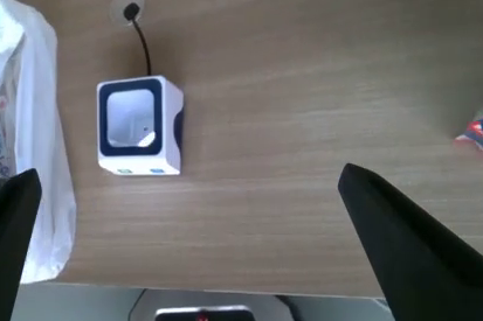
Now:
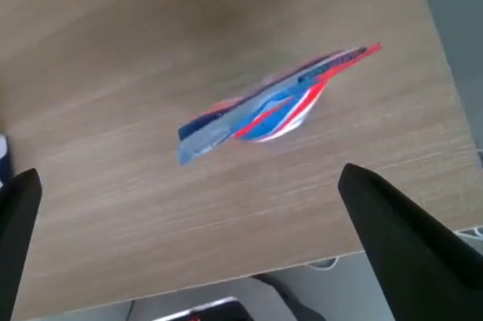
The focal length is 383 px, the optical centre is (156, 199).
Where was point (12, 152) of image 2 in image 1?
[186, 110]
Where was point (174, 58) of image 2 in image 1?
[408, 51]
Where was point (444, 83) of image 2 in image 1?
out of view
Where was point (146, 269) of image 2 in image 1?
[315, 266]
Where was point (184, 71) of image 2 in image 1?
[416, 67]
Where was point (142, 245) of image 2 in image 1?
[316, 240]
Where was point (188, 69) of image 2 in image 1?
[423, 65]
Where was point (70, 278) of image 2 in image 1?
[219, 256]
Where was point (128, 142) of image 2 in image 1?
[327, 129]
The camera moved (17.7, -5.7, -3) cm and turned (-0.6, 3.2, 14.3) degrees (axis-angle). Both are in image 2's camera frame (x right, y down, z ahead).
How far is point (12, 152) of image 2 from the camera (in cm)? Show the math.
In image 1: (186, 110)
Lens distortion: small
Corrected for the turn = (186, 110) rotated by (0.6, -3.2, -14.3) degrees = (141, 104)
Parallax in x = 141 - 12 = 129 px
Pixels from centre = 141 - 156 = -15 px
Depth = (focal length · move right - pixels from centre · move ahead) / parallax = (383 · 17.7 - (-15) · (-3)) / 129 = (6779.1 - 45) / 129 = 6734.1 / 129 = 52.2 cm
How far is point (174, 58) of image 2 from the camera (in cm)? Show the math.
In image 1: (408, 51)
Lens distortion: small
Corrected for the turn = (408, 51) rotated by (0.6, -3.2, -14.3) degrees = (337, -3)
Parallax in x = 337 - 174 = 163 px
Pixels from centre = 337 - 156 = 181 px
Depth = (focal length · move right - pixels from centre · move ahead) / parallax = (383 · 17.7 - 181 · (-3)) / 163 = (6779.1 - (-543)) / 163 = 7322.1 / 163 = 44.9 cm
